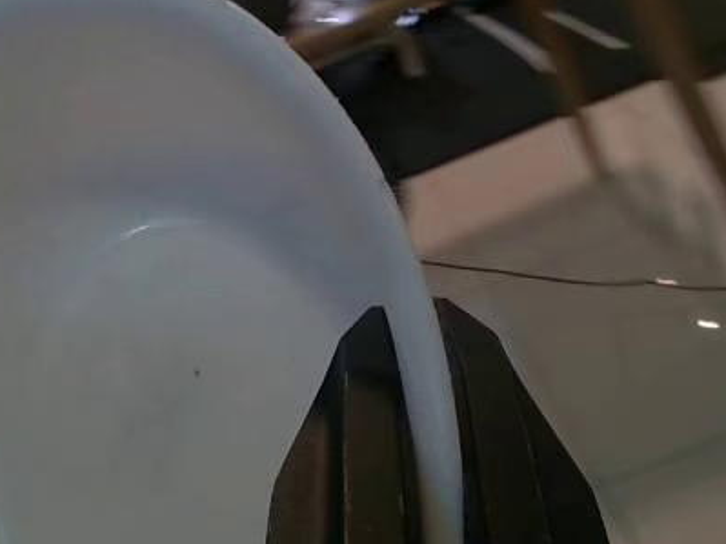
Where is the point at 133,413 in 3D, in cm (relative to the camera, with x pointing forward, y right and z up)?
(13.7, -4.3, -2.6)

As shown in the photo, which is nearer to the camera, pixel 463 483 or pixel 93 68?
pixel 463 483

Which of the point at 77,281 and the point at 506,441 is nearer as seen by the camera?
the point at 506,441

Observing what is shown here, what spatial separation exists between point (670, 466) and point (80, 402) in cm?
98.3

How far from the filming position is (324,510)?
0.069m

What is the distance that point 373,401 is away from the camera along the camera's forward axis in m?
0.077

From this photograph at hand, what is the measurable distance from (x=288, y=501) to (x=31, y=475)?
0.094 m

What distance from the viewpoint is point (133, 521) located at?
13.4 centimetres

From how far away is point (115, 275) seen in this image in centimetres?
14.2

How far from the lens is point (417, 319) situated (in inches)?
3.00

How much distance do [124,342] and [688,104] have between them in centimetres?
103.4

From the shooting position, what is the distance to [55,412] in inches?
5.66

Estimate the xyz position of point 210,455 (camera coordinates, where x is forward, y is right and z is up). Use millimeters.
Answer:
(129, -27, -32)

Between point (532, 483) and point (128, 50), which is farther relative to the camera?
point (128, 50)

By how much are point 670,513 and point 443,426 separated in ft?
3.208

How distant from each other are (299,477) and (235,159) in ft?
0.202

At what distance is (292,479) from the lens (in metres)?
0.073

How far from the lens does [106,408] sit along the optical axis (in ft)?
0.459

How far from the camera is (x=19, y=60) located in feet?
0.385

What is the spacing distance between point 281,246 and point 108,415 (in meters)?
0.050

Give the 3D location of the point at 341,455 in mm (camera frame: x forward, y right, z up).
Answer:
(72, -2, -18)
